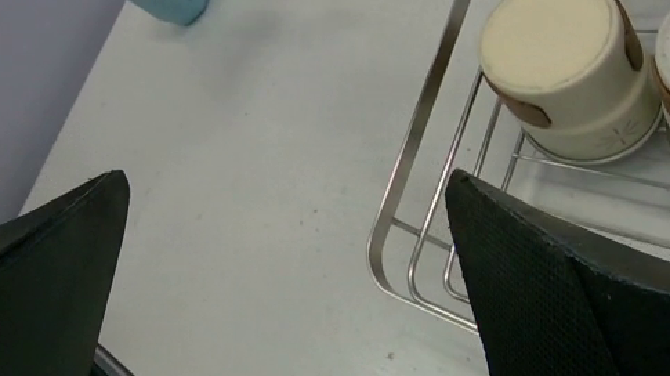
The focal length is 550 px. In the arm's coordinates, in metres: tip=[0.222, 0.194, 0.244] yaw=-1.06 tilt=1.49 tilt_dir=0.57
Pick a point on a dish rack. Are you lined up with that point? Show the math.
Dish rack: at (644, 202)
Where the gripper would land if lowered straight down: (545, 323)
Error right in the picture ~ 0.067 m
Error up in the picture ~ 0.054 m
Picture right, in the arm's axes = (cos(yaw), sin(yaw)) = (cos(-1.06), sin(-1.06)) = (0.489, -0.872)
Picture up, in the arm's axes = (-sin(yaw), cos(yaw)) = (0.872, 0.489)
Move = error right * picture right + error up * picture up = 0.067 * (0.489, -0.872) + 0.054 * (0.872, 0.489) = (0.080, -0.032) m
New position = tip + move = (0.222, 0.194) + (0.080, -0.032) = (0.302, 0.162) m
Length of the move = sqrt(0.080**2 + (-0.032)**2) = 0.086 m
Lined up (within 0.02 m)? 0.086 >= 0.02, so no
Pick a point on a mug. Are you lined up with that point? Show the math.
Mug: at (561, 50)
Where the gripper would land if lowered straight down: (545, 323)
Error right in the picture ~ 0.064 m
Error up in the picture ~ 0.089 m
Picture right, in the arm's axes = (cos(yaw), sin(yaw)) = (cos(-1.06), sin(-1.06)) = (0.489, -0.872)
Picture up, in the arm's axes = (-sin(yaw), cos(yaw)) = (0.872, 0.489)
Move = error right * picture right + error up * picture up = 0.064 * (0.489, -0.872) + 0.089 * (0.872, 0.489) = (0.109, -0.012) m
New position = tip + move = (0.222, 0.194) + (0.109, -0.012) = (0.331, 0.182) m
Length of the move = sqrt(0.109**2 + (-0.012)**2) = 0.110 m
Lined up (within 0.02 m)? 0.110 >= 0.02, so no
